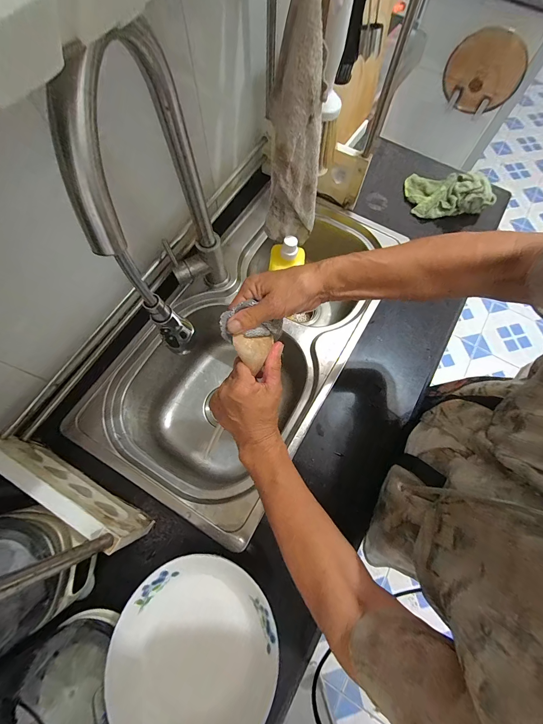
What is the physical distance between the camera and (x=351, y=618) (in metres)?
0.267

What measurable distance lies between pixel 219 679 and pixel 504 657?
0.316 m

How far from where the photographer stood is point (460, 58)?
51.32 inches

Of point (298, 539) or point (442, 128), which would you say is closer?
point (298, 539)

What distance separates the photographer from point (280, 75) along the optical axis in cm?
37.2

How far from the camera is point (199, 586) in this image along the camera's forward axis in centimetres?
36.5

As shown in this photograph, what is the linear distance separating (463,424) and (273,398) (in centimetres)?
24.9

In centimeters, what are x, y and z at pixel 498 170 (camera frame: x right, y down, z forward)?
(149.8, -125.5, 191.9)

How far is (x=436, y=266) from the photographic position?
324 mm

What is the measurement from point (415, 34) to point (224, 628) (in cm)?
217.5

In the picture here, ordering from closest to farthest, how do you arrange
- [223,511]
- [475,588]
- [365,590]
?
[475,588], [365,590], [223,511]

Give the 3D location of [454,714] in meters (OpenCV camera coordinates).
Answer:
(0.110, 0.210, 0.173)

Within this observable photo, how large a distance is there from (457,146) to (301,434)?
1950 mm

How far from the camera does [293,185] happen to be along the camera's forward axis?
18.26 inches

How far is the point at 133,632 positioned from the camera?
1.088 ft

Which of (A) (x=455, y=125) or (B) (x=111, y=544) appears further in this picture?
(A) (x=455, y=125)

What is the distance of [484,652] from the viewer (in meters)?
0.171

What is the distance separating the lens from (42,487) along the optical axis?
36.6cm

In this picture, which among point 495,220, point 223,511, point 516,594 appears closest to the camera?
point 516,594

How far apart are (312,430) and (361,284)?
0.275 meters

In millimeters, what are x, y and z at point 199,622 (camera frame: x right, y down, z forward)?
(-86, 314, 352)

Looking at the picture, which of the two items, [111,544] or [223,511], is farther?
[223,511]

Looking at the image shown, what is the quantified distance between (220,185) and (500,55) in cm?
156.9
